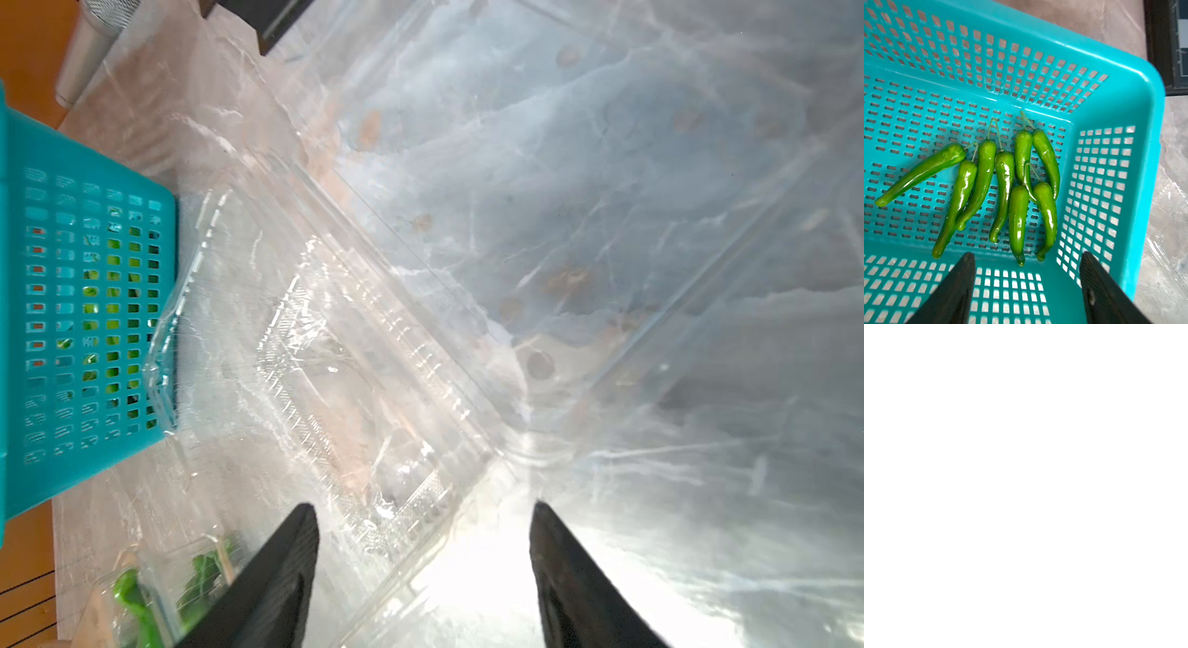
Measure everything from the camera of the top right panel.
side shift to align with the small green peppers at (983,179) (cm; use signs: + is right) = -5
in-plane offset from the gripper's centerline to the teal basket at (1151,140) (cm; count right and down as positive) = 11, -3
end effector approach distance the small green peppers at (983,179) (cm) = 12
